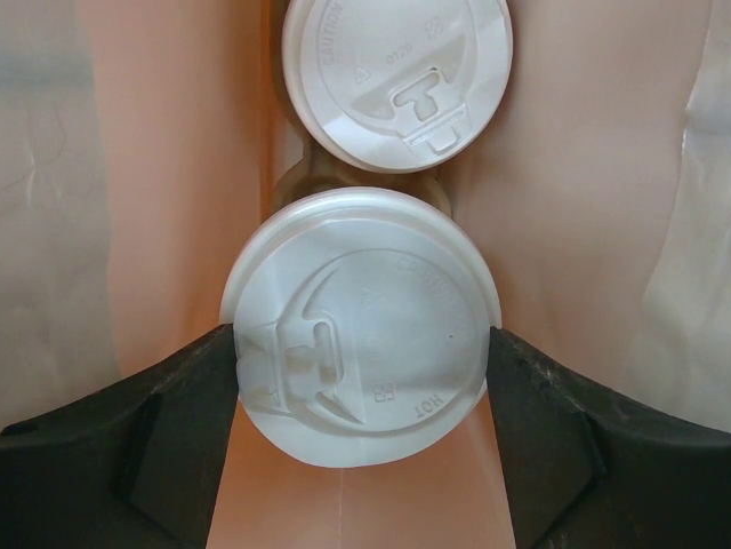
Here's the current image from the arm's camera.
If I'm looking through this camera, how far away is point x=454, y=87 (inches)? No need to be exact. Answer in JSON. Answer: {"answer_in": 7}
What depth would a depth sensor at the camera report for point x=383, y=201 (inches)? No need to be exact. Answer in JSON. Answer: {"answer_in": 6}
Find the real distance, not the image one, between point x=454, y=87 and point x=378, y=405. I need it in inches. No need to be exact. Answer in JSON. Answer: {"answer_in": 5}
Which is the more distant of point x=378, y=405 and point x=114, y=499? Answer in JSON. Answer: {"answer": "point x=378, y=405"}
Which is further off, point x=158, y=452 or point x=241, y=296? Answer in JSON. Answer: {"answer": "point x=241, y=296"}
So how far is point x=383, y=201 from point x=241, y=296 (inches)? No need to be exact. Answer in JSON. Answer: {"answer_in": 2}
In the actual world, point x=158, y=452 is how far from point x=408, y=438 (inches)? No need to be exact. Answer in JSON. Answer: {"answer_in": 3}
